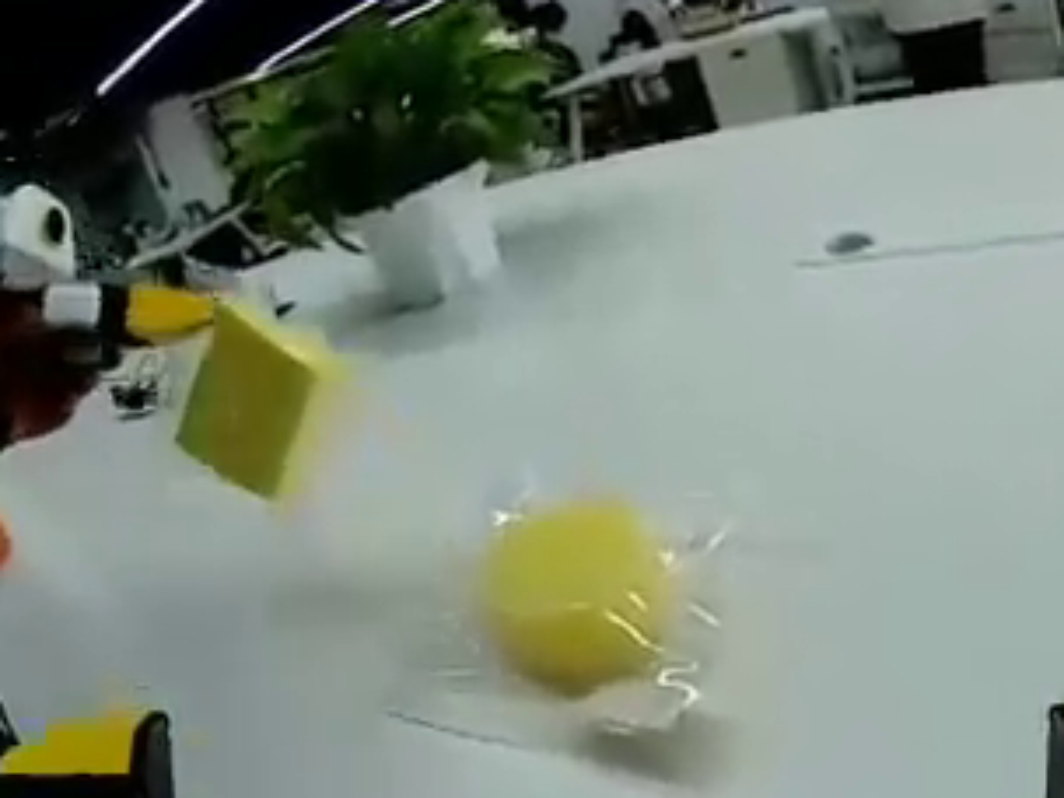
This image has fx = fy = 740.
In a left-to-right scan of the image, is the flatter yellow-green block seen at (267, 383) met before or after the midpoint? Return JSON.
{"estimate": "before"}

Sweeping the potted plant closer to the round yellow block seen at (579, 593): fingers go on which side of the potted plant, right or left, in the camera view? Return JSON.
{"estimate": "left"}

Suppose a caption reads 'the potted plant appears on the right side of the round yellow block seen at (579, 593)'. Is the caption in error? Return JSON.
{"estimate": "yes"}

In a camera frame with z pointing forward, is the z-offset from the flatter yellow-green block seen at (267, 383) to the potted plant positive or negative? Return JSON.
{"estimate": "positive"}

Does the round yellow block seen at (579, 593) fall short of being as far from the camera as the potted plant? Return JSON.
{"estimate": "yes"}

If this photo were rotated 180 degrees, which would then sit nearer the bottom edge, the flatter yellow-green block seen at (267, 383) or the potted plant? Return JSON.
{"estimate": "the potted plant"}

